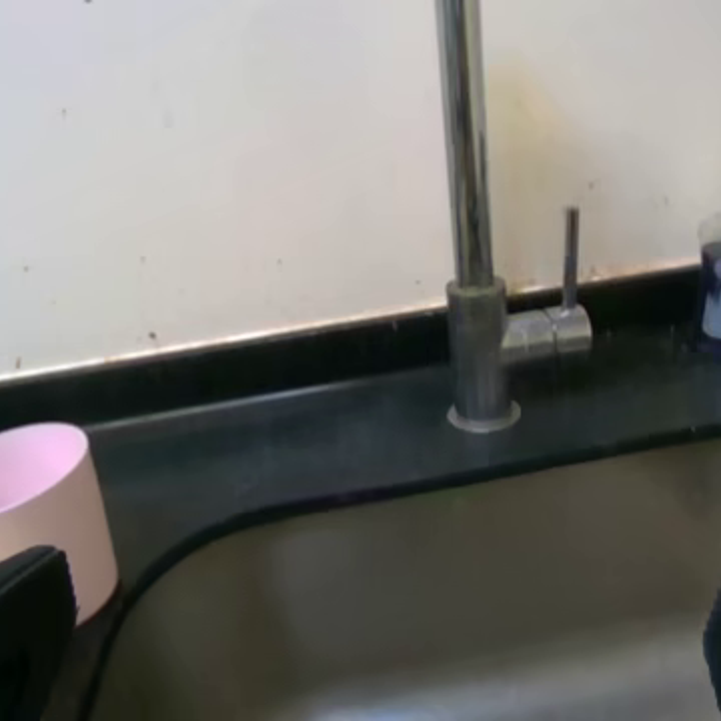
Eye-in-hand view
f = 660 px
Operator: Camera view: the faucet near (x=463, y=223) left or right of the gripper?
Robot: right
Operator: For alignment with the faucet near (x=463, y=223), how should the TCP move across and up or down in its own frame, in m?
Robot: right by 0.039 m, down by 0.038 m
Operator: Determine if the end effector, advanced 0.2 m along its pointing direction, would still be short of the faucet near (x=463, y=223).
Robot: yes
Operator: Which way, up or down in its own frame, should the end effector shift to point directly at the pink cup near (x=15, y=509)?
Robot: down
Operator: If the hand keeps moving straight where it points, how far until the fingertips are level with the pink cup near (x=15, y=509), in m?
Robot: 0.143 m
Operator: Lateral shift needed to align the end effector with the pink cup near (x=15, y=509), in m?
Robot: left by 0.165 m
